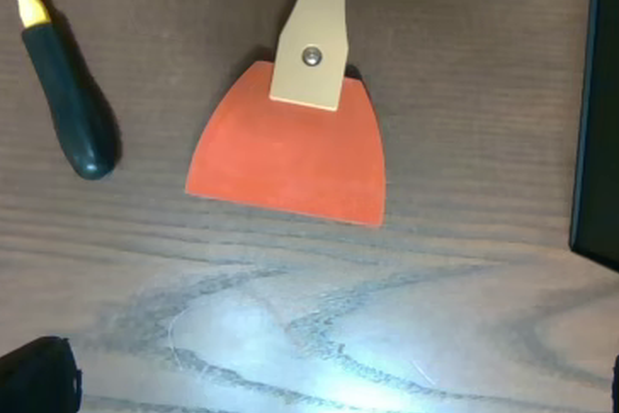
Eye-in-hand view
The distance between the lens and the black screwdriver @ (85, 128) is 25.7 cm.
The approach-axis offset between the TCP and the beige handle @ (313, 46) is 19.6 cm.
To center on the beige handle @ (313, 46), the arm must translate left.
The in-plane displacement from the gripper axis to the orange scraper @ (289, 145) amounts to 2.9 cm left and 3.2 cm down.
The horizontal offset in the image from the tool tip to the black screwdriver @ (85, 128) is 12.3 cm left.
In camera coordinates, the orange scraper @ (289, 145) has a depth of 27.0 cm.
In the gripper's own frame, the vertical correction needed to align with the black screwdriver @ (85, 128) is 2.0 cm down.
